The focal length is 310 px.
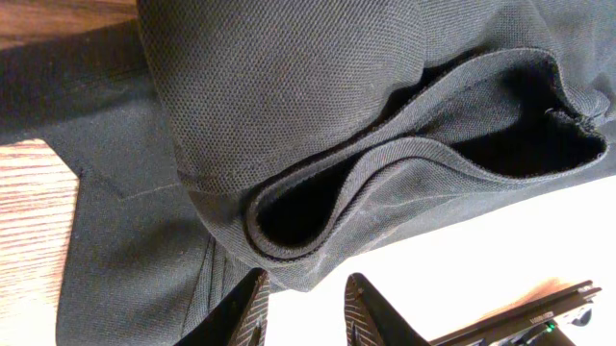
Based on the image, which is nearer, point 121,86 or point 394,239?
point 121,86

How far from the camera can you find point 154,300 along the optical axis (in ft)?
0.539

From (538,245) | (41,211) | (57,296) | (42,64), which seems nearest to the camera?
(42,64)

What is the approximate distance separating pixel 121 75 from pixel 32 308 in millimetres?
133

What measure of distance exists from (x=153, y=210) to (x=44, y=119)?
0.185 ft

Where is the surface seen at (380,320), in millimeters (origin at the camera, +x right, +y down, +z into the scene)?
(14, 30, 63)

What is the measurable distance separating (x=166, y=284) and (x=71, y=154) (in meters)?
0.081

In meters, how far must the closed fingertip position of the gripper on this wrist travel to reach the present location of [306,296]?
0.148

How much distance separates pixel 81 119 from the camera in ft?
0.347

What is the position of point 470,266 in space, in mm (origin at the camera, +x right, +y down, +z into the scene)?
(157, 91, 303)

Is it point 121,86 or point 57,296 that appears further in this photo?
point 57,296

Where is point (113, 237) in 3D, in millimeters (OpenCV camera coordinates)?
(-91, 30, 144)

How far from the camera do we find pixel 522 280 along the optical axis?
1.241ft

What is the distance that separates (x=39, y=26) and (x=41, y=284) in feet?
0.386

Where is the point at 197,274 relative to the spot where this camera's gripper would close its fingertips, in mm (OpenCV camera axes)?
(-59, 20, 71)

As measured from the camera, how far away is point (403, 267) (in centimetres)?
25.8

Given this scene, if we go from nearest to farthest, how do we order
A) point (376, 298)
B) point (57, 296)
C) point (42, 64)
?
point (376, 298)
point (42, 64)
point (57, 296)

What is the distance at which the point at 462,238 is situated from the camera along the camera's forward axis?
10.47 inches

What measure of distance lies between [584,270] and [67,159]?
0.613 m

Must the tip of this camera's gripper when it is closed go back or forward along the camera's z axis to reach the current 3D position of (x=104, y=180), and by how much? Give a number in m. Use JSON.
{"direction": "forward", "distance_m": 0.031}

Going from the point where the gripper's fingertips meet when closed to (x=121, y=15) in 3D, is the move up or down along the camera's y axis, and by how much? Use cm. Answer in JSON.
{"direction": "up", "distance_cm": 8.5}

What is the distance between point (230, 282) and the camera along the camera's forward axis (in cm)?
17.4

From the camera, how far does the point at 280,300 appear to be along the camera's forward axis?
8.76 inches

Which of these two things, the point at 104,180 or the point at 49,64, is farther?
the point at 104,180

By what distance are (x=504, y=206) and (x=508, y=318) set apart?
25.7cm

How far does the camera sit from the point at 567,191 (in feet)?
0.943

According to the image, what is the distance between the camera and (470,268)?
30.6 centimetres
